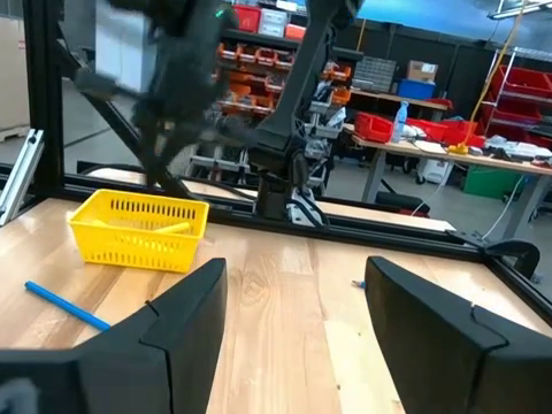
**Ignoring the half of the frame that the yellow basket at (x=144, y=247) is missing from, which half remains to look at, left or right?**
Left.

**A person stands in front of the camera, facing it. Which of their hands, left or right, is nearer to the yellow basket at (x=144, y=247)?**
Right.

